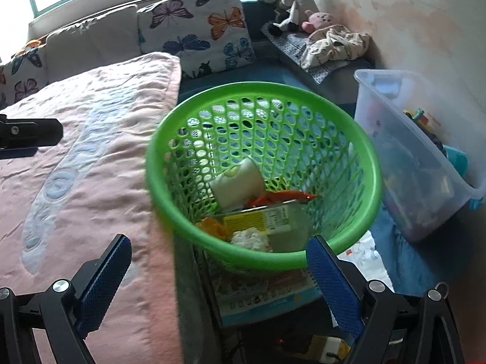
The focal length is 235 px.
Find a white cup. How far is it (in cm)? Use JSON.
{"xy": [237, 181], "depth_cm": 38.0}
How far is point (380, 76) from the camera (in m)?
0.51
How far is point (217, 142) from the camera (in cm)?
37.9
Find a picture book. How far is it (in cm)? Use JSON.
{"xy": [266, 293], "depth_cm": 37.6}
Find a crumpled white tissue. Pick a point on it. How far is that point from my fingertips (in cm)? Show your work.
Where the fingertips would meet: pixel (220, 237), depth: about 12.9 cm
Crumpled white tissue: pixel (249, 239), depth: about 29.2 cm
Forward = object depth - fingertip depth = 29.2 - 12.9 = 16.3 cm
Right of the fingertips: about 3.9 cm
Down from the fingertips: about 5.0 cm
Total distance = sqrt(forward^2 + right^2 + down^2) = sqrt(16.3^2 + 3.9^2 + 5.0^2) = 17.5 cm
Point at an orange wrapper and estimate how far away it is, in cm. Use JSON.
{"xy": [278, 198], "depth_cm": 33.7}
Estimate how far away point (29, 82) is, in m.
0.95
